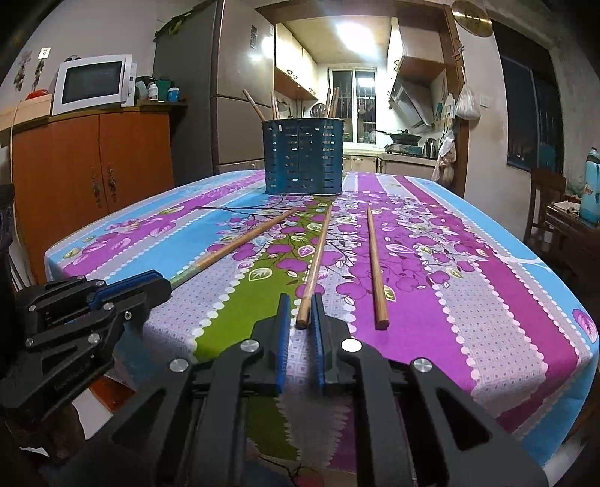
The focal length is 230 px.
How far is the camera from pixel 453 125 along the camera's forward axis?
1.15m

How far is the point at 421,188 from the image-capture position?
529mm

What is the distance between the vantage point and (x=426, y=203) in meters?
0.37

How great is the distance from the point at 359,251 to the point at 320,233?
0.05 meters

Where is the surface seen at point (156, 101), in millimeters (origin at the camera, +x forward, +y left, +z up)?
(738, 660, 672)

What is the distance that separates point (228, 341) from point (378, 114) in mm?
3870

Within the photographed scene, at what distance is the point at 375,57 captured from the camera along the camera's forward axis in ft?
7.74

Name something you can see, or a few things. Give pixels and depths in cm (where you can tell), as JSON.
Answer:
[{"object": "table", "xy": [506, 300]}, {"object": "fridge", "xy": [233, 86], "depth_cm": 91.5}, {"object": "microwave", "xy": [92, 82]}, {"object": "orange cabinet", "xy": [94, 176]}, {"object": "dark blue slotted utensil holder", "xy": [304, 156], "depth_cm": 37.7}]

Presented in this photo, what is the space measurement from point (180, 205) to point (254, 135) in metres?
0.97

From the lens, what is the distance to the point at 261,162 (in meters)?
1.29

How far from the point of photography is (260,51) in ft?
3.30

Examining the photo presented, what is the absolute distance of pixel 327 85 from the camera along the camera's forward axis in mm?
3004

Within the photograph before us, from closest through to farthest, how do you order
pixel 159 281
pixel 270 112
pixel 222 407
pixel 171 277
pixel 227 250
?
1. pixel 222 407
2. pixel 159 281
3. pixel 171 277
4. pixel 227 250
5. pixel 270 112

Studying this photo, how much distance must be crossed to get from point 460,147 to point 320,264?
1590 millimetres

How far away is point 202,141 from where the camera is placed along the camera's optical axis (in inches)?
38.10

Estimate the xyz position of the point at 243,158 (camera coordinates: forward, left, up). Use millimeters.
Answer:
(1134, 305, 475)

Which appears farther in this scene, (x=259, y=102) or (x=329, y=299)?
(x=259, y=102)

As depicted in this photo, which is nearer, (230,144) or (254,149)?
(230,144)
